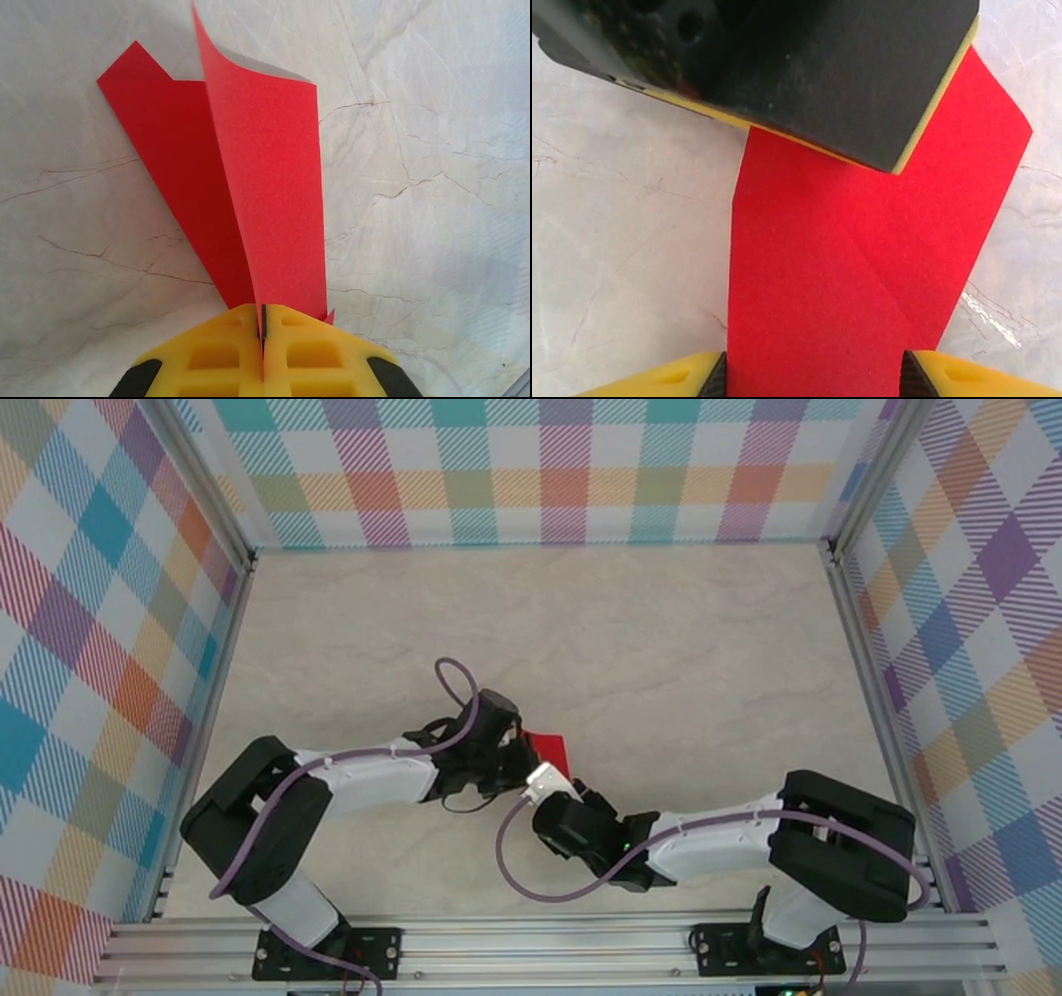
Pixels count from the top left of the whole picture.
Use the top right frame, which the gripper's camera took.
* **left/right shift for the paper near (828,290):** 3 millimeters to the right
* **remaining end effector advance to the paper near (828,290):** 34 millimeters
